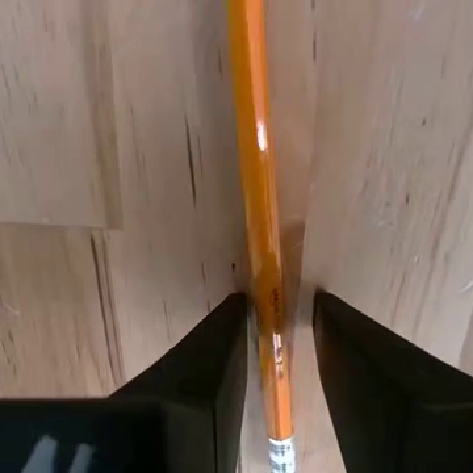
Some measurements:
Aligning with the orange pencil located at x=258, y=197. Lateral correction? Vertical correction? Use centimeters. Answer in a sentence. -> Go 0.8 cm to the left and 3.2 cm up.
